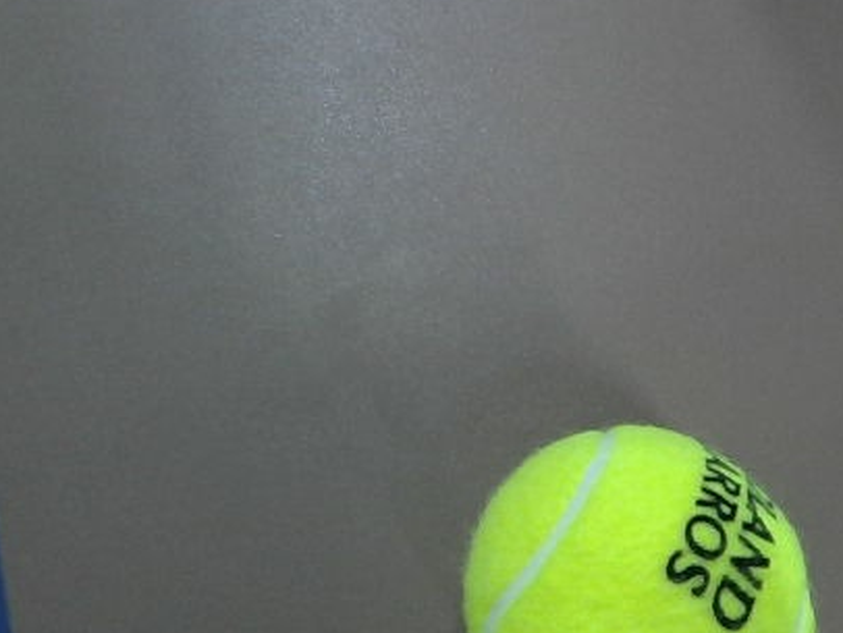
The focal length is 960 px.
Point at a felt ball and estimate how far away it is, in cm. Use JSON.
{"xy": [636, 582], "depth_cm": 16.7}
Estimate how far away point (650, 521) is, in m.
0.171
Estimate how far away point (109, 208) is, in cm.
24.4
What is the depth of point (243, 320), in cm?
23.8
